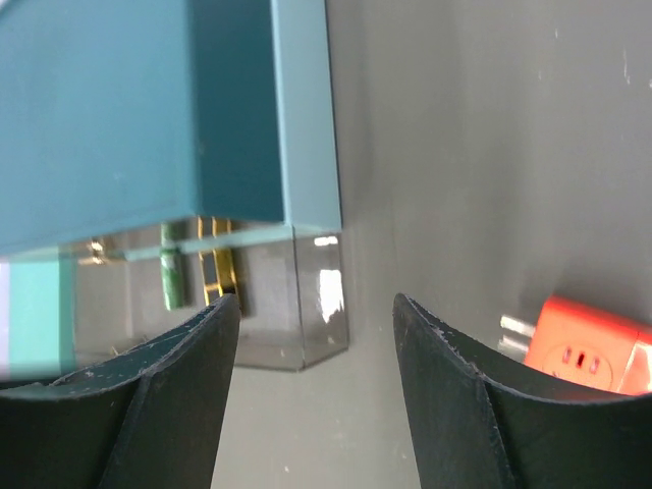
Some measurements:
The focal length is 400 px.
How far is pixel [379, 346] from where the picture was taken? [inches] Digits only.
13.0
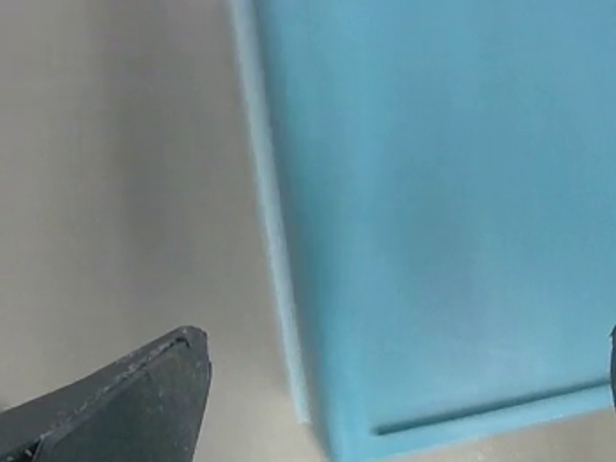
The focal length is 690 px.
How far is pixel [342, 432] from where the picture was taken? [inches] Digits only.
8.9
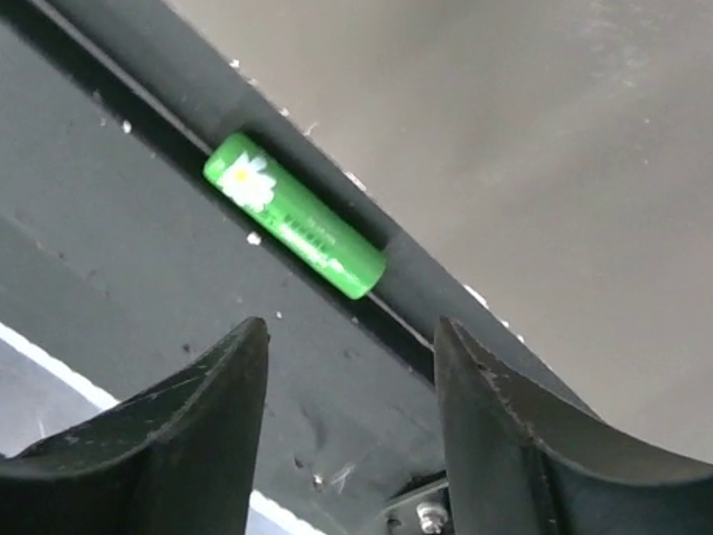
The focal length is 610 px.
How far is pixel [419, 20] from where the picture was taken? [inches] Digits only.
6.0
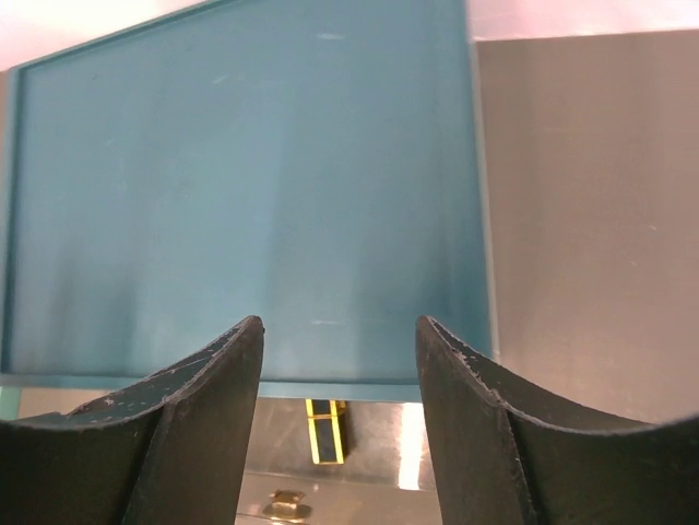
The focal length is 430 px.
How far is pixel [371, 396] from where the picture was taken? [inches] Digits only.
7.8
